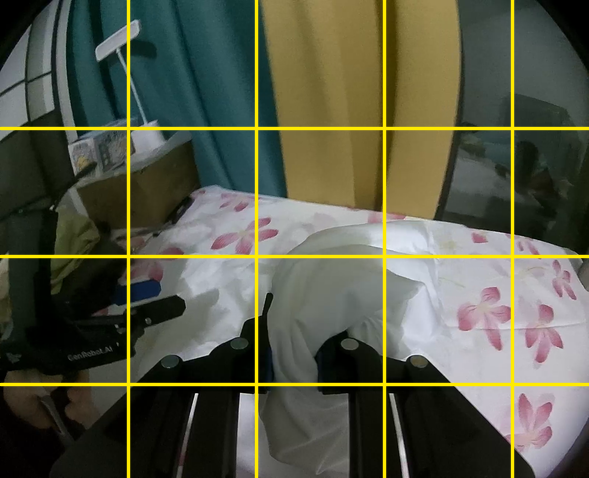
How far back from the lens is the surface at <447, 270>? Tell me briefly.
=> Its depth is about 25.6 cm.
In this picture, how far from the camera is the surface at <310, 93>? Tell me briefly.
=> Approximately 25.7 cm.
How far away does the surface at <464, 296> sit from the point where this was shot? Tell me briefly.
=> 21.8 cm or so.
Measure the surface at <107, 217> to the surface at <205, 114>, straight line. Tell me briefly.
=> That's roughly 30.9 cm.
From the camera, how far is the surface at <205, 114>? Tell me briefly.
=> That's 34.3 cm.
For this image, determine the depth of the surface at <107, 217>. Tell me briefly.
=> I'd estimate 37.7 cm.
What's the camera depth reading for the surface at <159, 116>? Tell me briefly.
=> Approximately 41.6 cm.
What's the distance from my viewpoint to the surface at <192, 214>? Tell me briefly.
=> Maybe 41.7 cm.
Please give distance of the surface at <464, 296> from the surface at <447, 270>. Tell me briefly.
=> About 4.8 cm, straight-line.
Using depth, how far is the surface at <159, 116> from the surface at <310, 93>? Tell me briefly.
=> Close to 39.5 cm.
